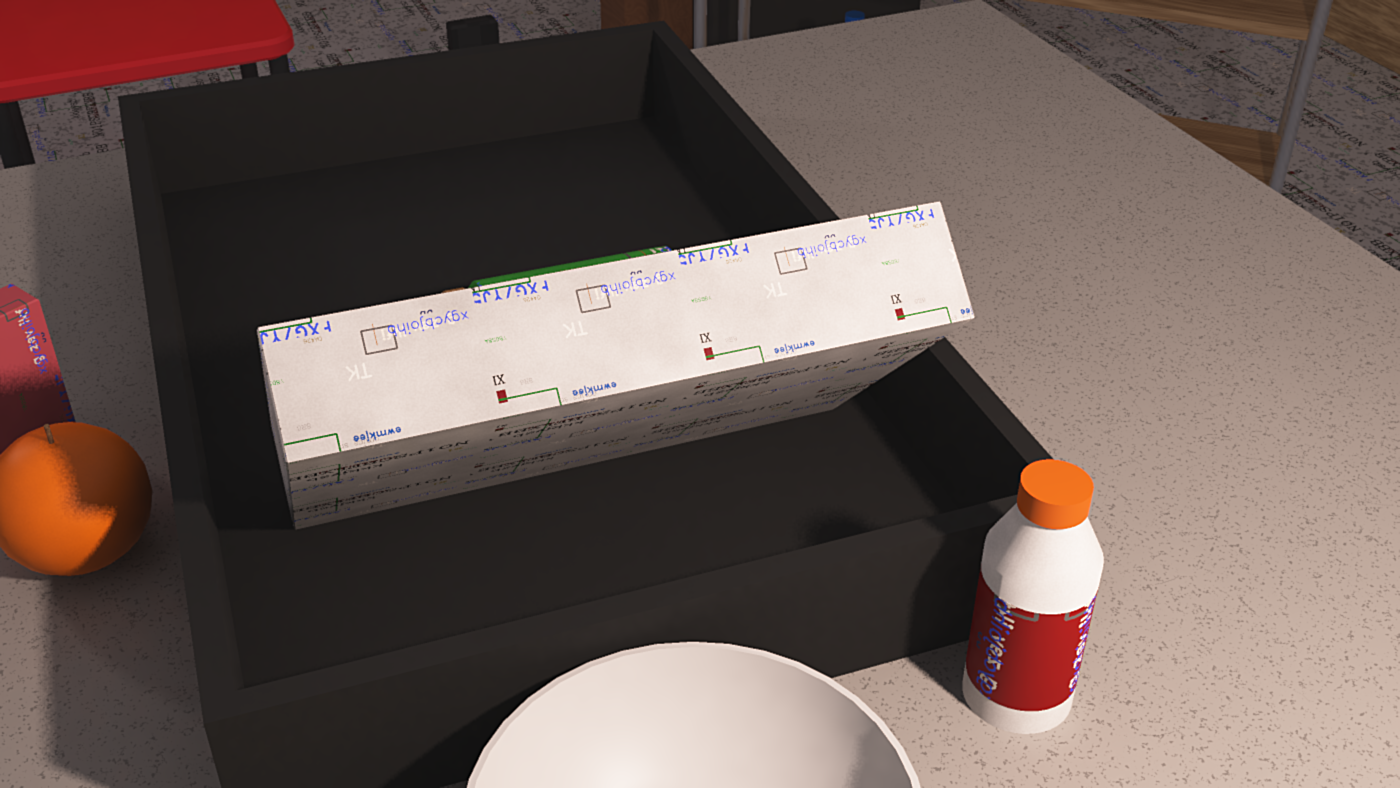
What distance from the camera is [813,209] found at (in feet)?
3.012

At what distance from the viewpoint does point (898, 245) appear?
68.5cm

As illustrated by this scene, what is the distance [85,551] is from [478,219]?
0.402m

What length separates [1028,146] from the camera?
1151 millimetres

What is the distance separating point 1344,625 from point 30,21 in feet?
6.697

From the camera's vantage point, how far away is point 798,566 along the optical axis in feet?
2.171

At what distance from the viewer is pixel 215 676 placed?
607 mm

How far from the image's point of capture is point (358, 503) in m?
0.754

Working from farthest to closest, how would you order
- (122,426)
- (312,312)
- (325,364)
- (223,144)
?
(223,144), (312,312), (122,426), (325,364)

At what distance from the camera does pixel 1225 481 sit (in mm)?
829

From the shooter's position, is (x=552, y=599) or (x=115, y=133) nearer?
(x=552, y=599)

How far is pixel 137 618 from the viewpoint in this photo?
0.738 meters

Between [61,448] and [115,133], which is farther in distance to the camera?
[115,133]

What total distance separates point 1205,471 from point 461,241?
0.504 metres

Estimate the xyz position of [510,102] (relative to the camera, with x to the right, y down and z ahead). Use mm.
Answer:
(-143, -219, 1131)

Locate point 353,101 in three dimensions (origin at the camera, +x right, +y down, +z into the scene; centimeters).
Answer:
(-25.1, -21.2, 108.7)

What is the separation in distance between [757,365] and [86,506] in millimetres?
333
